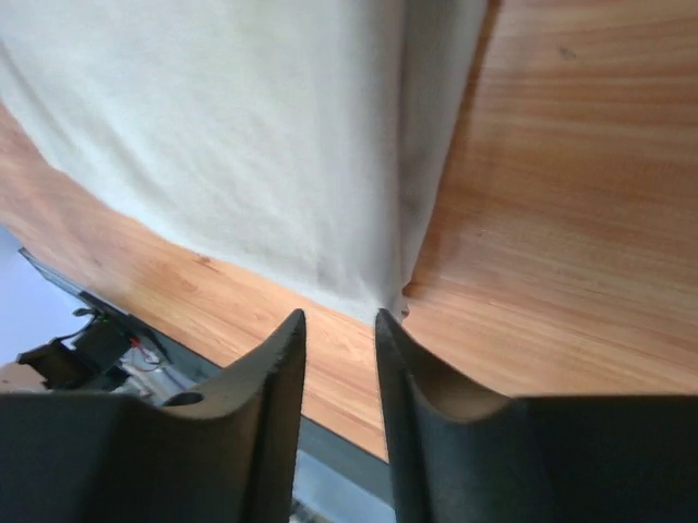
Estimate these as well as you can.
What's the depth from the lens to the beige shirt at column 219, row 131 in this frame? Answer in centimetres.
approximately 13.6 centimetres

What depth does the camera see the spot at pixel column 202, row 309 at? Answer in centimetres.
approximately 36.3 centimetres

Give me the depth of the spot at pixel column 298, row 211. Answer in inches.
approximately 5.5 inches

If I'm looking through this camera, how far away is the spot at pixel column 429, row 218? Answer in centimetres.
approximately 13.6 centimetres

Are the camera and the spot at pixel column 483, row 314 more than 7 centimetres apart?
yes

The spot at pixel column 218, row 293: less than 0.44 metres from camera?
yes

